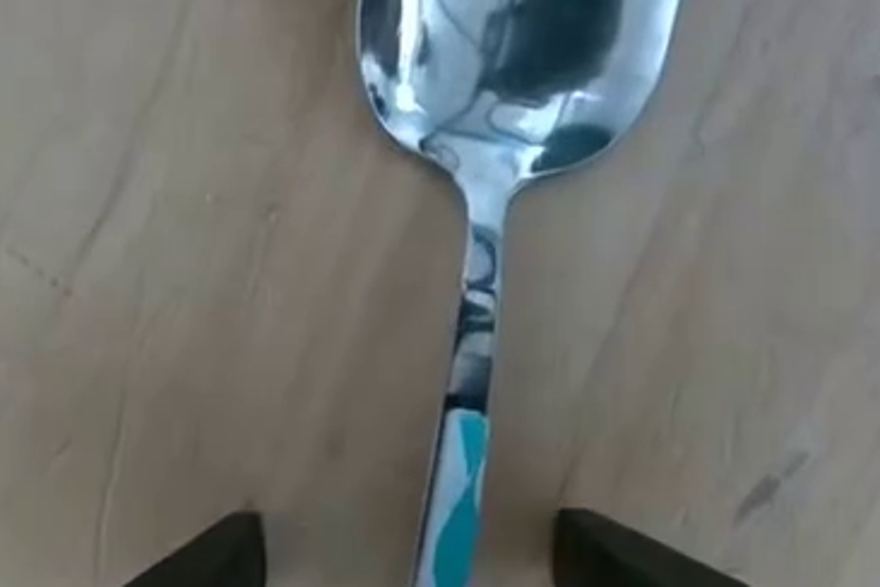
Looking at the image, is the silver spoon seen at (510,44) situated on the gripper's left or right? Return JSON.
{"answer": "right"}
